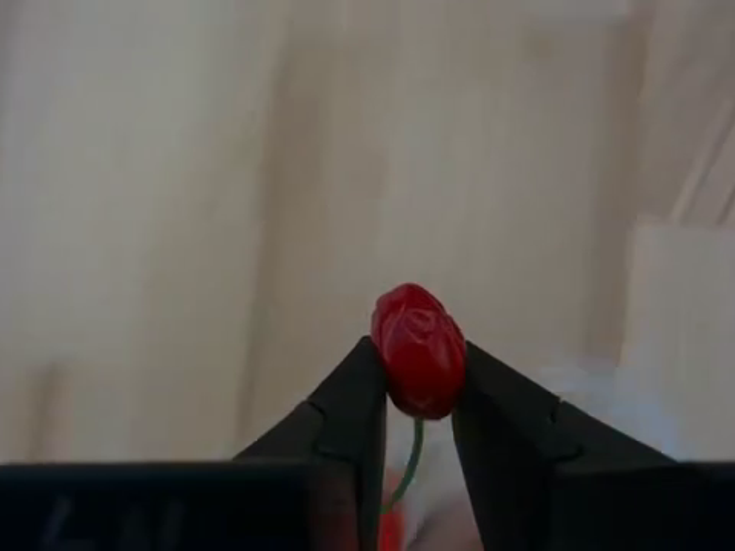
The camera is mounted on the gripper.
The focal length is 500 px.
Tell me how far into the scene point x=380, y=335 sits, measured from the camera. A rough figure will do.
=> 10 cm
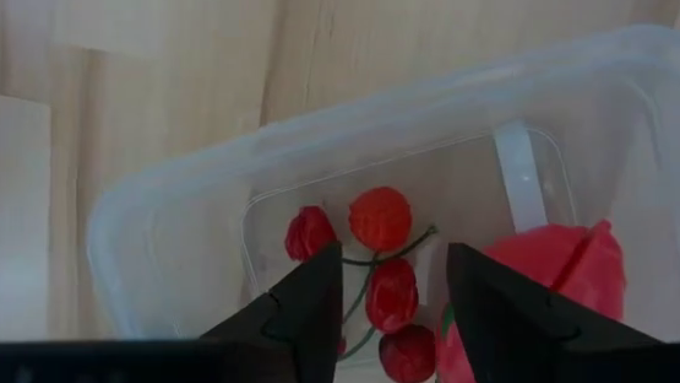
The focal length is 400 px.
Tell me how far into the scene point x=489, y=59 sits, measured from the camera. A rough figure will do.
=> 14 cm
